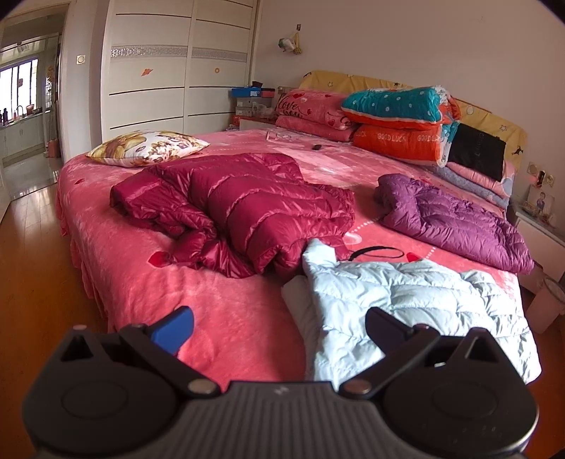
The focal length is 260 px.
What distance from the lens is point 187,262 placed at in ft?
1.216

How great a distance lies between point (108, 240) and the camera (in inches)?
16.81

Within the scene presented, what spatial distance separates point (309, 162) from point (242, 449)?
3.418ft

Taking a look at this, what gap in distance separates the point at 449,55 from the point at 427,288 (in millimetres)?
1990

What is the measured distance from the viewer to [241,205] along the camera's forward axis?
0.366 metres

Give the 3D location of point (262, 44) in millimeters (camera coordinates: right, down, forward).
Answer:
(-179, -2136, 2147)

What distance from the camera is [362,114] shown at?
1363 millimetres

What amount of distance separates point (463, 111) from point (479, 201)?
756 mm

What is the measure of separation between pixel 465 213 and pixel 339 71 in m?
1.855

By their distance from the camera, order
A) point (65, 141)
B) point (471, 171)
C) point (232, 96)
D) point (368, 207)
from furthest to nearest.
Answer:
point (232, 96)
point (65, 141)
point (471, 171)
point (368, 207)

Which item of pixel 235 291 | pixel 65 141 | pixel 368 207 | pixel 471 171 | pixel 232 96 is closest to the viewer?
pixel 235 291

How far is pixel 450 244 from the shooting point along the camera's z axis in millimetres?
551

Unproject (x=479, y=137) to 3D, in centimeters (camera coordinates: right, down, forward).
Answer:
(119.2, -66.2, 113.4)

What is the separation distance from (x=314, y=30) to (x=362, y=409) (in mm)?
2680

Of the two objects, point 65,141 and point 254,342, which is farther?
point 65,141

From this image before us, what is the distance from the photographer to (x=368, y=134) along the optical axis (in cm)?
142.1

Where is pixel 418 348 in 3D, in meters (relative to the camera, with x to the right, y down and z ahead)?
(0.046, 0.034, 0.075)

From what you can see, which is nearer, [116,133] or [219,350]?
[219,350]

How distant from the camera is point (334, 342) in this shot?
247mm

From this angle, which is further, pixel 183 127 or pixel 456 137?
pixel 183 127

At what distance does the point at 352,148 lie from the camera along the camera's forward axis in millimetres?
1463

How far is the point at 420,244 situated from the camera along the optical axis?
57.3 cm

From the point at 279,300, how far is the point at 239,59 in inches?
109.59
